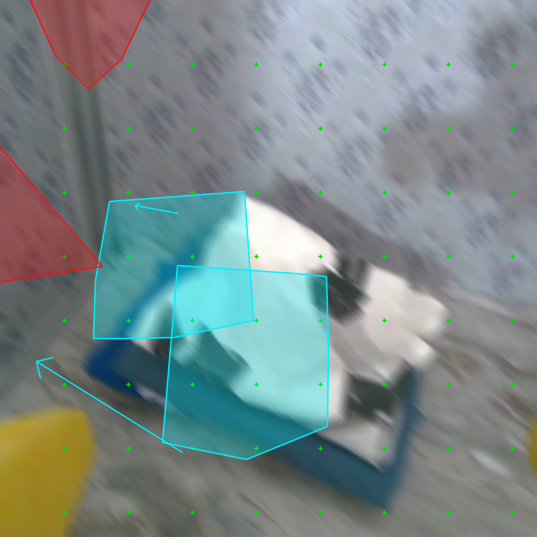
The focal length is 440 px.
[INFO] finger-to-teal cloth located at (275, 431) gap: 25.1 centimeters
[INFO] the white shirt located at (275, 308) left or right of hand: left
